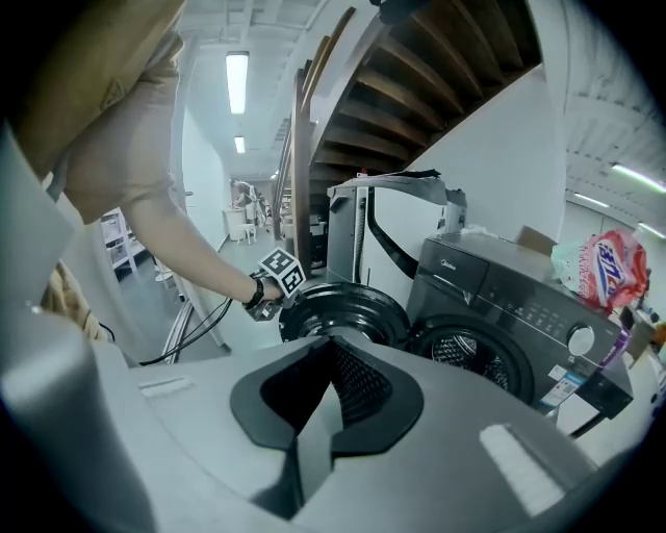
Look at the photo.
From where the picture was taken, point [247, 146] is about 117.3 in away.
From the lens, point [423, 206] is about 24.6 in away.
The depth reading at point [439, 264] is 16.0 in.
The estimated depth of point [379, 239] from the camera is 30.0 in.
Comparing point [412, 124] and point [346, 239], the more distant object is point [412, 124].
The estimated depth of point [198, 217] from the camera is 74.7 in.
